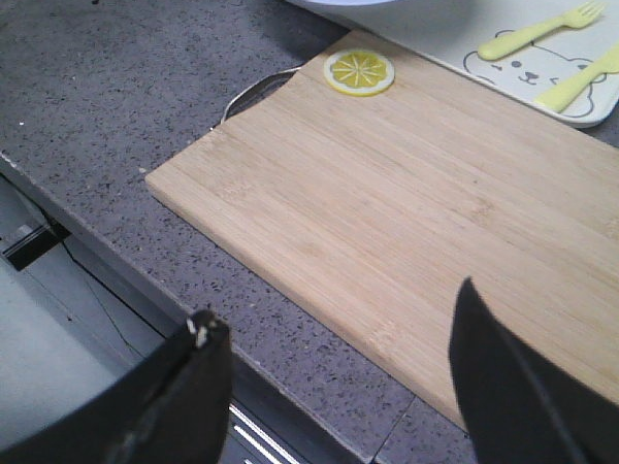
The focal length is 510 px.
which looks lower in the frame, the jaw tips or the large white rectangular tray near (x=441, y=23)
the jaw tips

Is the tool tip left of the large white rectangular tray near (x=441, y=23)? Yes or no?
yes

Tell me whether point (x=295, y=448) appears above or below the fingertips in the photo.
below

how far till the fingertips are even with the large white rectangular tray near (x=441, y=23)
0.427 m

